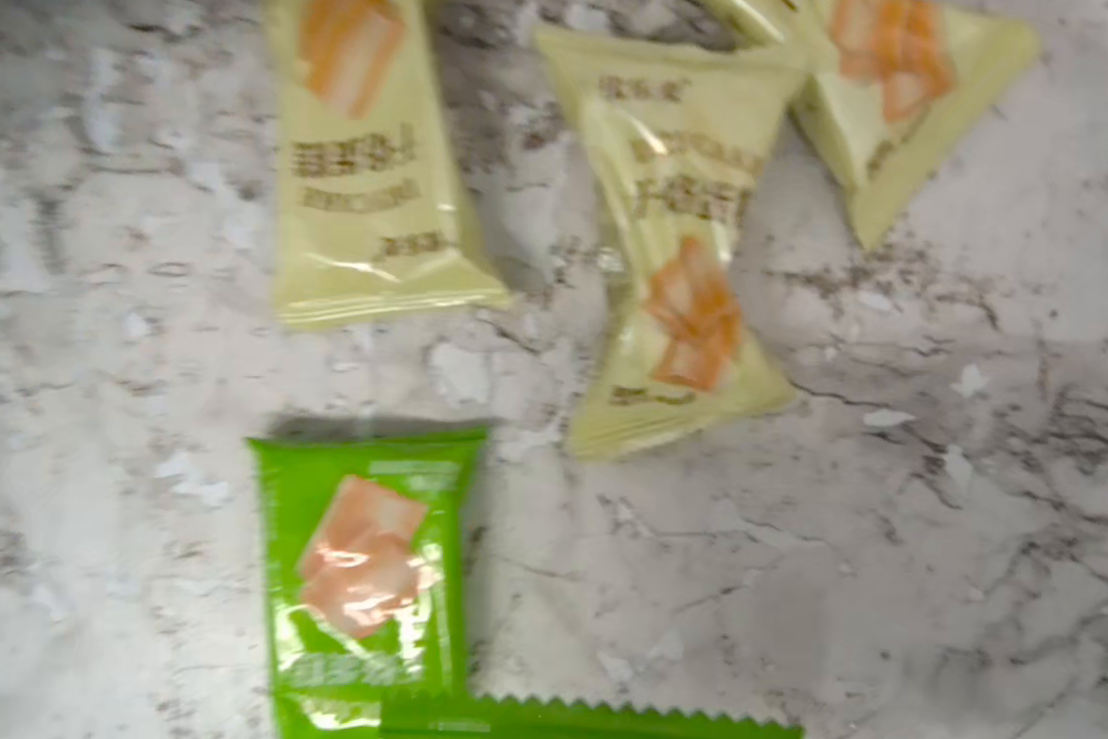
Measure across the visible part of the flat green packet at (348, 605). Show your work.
Real size ≈ 4.3 cm
Endpoints: (265, 609), (462, 600)
Apparent size = sqrt((462 - 265)^2 + (609 - 600)^2) = 197 px
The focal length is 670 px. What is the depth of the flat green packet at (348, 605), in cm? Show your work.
Distance from the camera = focal length * real size / apparent size = 670 * 4.3 / 197 = 14.6 cm
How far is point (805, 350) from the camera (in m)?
0.16
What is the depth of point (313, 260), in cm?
14.5
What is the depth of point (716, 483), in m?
0.16
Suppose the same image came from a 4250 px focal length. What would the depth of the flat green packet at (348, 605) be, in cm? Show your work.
Distance from the camera = focal length * real size / apparent size = 4250 * 4.3 / 197 = 92.8 cm
